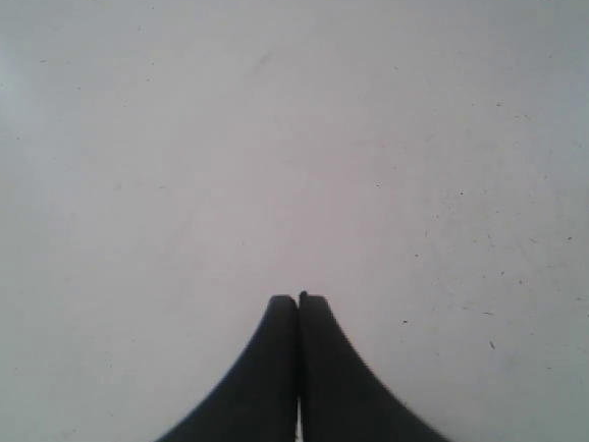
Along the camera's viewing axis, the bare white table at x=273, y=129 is 350 mm out.
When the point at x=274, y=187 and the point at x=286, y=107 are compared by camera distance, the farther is the point at x=286, y=107.
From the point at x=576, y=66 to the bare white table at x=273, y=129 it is 236 mm.
